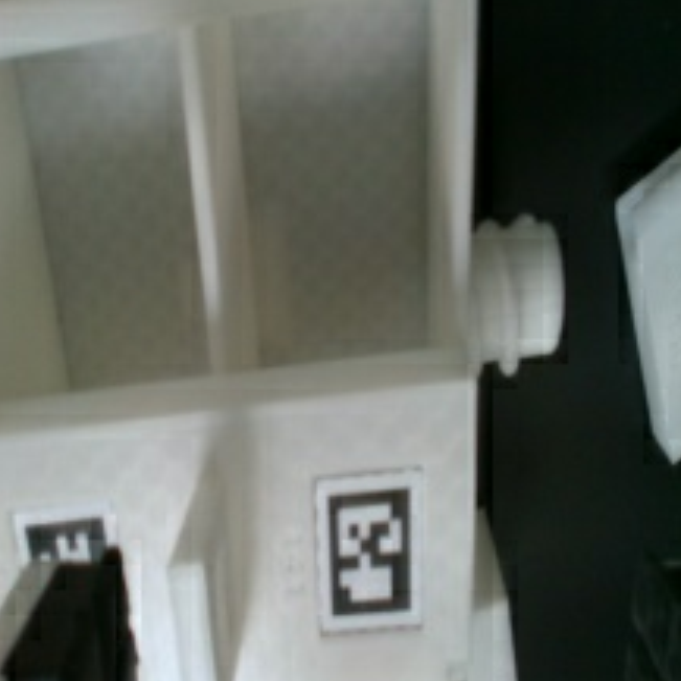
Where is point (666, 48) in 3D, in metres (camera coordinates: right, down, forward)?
(0.100, -0.050, 0.150)

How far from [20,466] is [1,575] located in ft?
0.065

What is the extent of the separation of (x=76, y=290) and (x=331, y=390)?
9.9 centimetres

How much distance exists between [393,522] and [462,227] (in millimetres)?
43

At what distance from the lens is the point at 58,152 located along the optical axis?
15.4 centimetres

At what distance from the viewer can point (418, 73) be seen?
0.151 meters

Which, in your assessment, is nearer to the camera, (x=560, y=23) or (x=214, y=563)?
(x=214, y=563)

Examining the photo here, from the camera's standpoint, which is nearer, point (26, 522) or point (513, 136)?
point (26, 522)

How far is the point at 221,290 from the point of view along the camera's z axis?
12.5cm

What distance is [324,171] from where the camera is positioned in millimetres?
157

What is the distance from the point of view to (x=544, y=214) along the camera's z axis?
0.161 meters

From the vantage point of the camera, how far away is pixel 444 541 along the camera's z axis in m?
0.121

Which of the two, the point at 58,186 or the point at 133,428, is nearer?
the point at 133,428

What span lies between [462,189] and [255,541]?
6.8 centimetres

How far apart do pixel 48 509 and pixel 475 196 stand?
13.0 centimetres

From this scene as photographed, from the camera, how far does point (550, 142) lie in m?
0.156

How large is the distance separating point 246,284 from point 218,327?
0.032 meters

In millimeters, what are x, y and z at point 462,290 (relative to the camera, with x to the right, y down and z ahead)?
(29, -7, 118)

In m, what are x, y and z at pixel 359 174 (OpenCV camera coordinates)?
(0.006, -0.030, 0.157)

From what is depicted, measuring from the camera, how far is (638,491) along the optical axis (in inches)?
7.22

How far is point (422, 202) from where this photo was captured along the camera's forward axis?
15.8 centimetres
